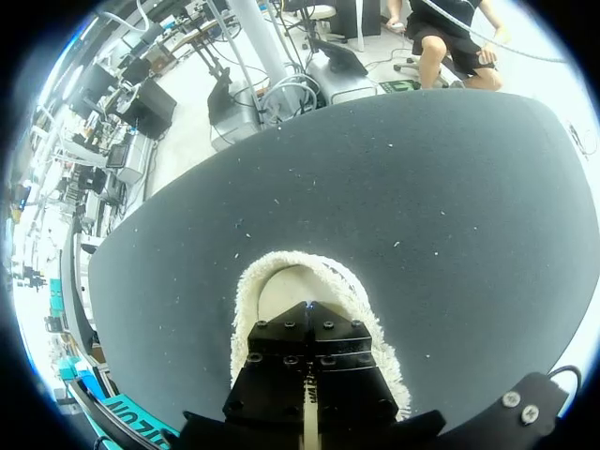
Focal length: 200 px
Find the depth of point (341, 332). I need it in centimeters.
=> The camera is 7.7 centimeters from point (341, 332).
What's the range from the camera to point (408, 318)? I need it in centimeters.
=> Its depth is about 11.5 centimeters.
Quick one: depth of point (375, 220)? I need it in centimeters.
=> It's roughly 13.2 centimeters from the lens.
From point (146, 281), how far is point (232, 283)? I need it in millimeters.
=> The distance is about 138 millimeters.
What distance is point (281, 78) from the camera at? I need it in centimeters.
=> 70.5 centimeters.
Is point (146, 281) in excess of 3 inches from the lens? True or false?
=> true
